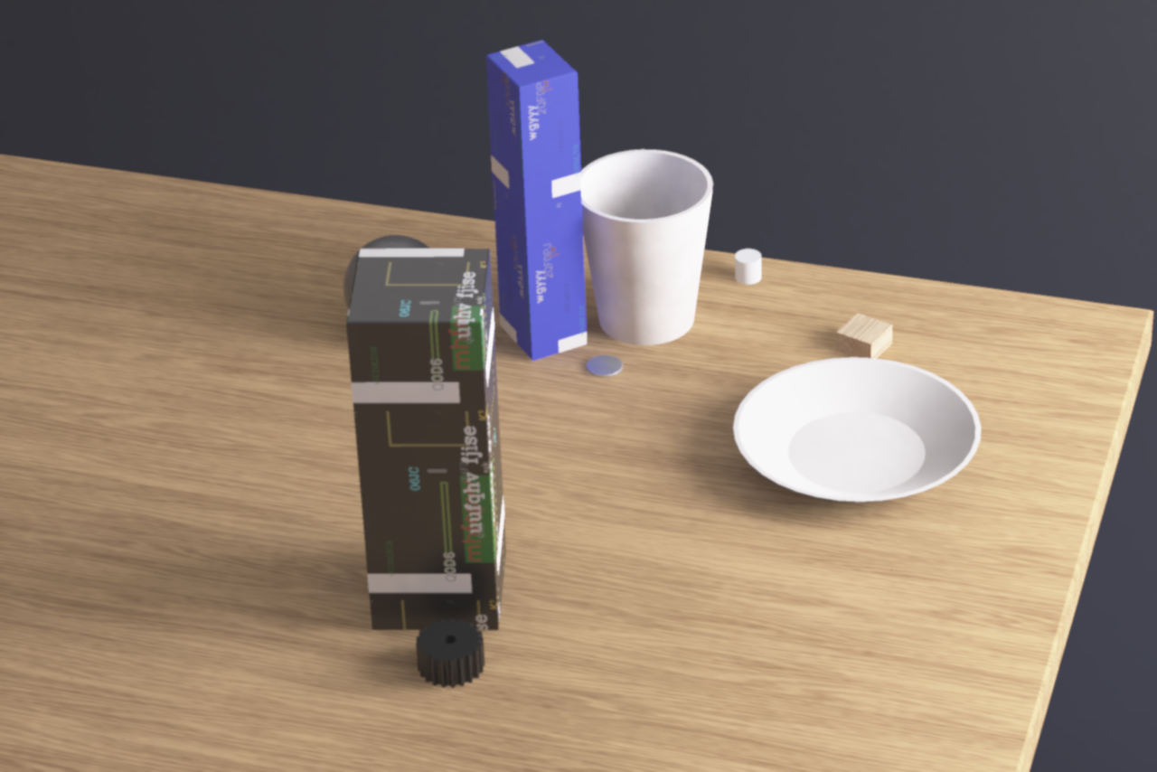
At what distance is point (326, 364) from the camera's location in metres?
2.100

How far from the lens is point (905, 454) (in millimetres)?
1997

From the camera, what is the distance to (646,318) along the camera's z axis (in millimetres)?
2092

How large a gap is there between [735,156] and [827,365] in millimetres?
551

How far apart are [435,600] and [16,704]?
0.779ft

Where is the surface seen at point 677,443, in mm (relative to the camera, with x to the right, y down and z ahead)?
(60, 35, 2020)

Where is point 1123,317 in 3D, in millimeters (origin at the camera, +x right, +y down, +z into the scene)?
(345, -43, 2116)

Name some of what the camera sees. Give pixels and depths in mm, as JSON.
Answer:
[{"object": "block", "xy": [864, 337], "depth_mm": 2081}, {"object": "cap", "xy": [747, 267], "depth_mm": 2153}]

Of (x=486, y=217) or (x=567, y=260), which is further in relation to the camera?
(x=486, y=217)

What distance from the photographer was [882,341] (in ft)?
6.848

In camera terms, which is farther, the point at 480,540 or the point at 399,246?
the point at 399,246

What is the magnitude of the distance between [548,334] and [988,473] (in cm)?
29.5

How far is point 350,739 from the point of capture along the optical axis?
1806mm

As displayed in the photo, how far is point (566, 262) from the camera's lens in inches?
81.39

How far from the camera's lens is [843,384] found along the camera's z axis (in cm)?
204.2

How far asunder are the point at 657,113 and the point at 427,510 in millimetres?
803

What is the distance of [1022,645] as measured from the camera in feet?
6.078

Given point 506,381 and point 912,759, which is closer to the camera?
point 912,759
